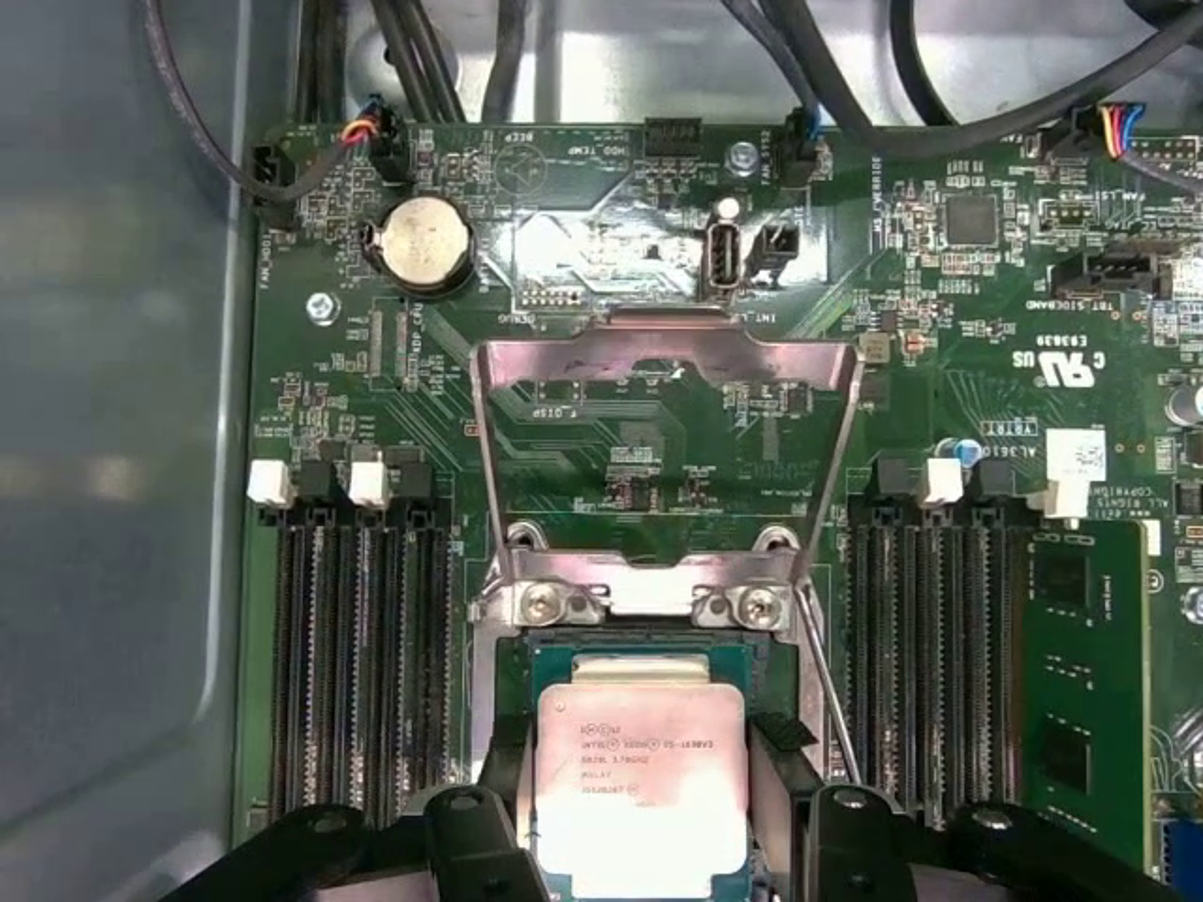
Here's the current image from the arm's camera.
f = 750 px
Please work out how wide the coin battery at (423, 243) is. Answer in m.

Roughly 0.022m.

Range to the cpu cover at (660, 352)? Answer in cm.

The cpu cover at (660, 352) sits about 16.4cm away.

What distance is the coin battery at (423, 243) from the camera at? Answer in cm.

Looks like 16.3cm.

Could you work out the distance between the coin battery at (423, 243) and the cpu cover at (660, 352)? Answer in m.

Straight line: 0.057m.

